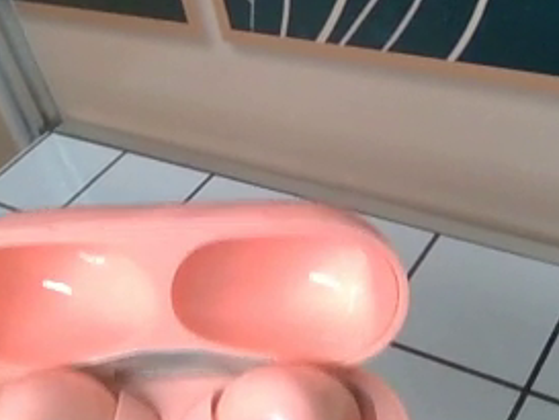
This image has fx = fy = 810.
Guess how far the coral charging case at x=162, y=386 is from the lens. Measure in cm. No need to be exact.
10 cm.
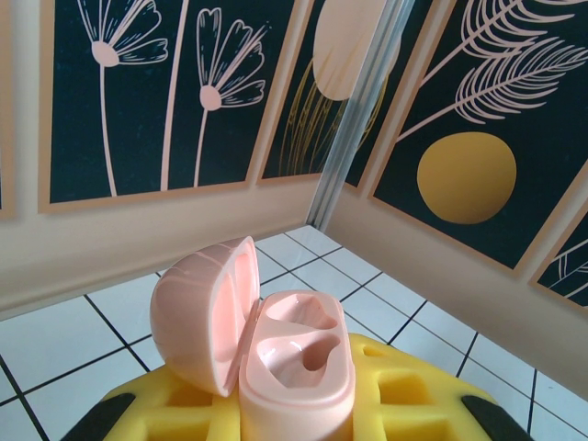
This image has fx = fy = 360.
Guess how far the peach charging case at x=299, y=363 is from the lens. Measure in cm. No need to be exact.
8 cm.
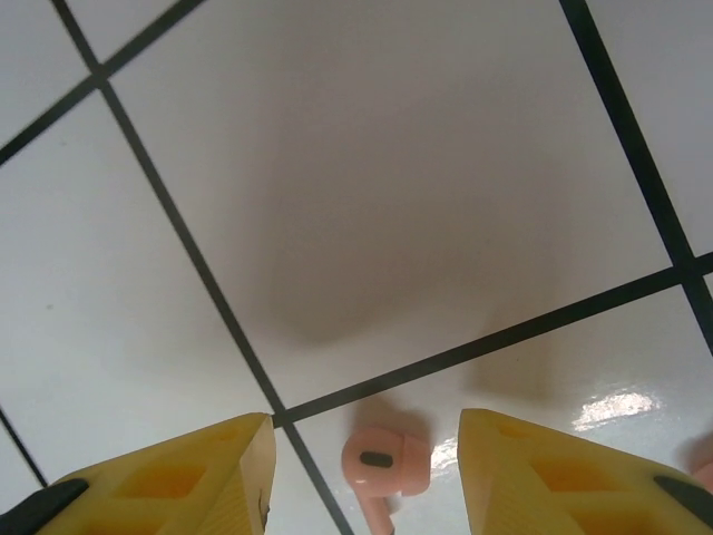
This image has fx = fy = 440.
Guess how far the spot at pixel x=316, y=435 is from the lens. Measure in cm. No need to be exact.
12 cm.
